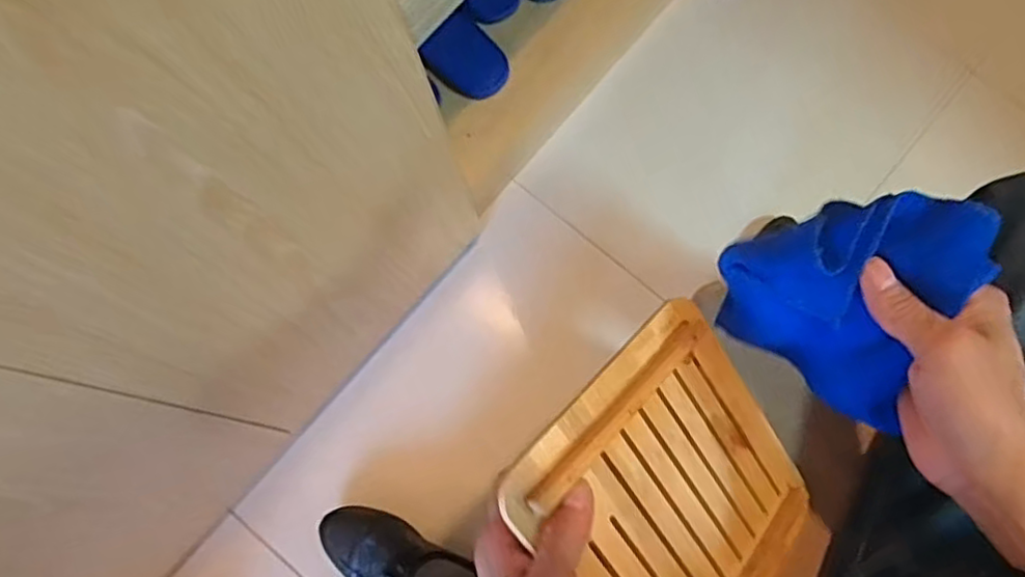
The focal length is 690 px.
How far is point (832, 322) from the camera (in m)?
0.363
